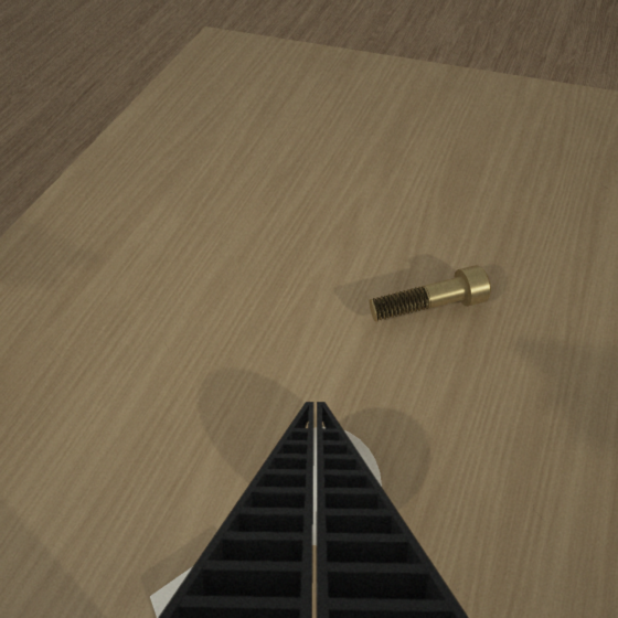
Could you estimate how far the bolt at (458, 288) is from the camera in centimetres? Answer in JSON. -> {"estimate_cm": 31.6}
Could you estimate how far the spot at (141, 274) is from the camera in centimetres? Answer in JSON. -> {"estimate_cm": 38.7}
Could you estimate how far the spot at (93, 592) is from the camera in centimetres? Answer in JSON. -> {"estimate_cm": 26.6}
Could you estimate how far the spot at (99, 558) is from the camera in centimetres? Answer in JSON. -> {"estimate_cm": 27.5}
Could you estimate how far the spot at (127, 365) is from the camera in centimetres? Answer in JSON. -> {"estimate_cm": 34.2}
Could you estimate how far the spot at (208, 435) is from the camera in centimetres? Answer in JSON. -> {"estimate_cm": 30.7}
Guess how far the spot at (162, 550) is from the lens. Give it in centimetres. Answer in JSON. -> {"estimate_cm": 27.3}
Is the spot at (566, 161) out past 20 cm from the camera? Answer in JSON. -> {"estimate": true}
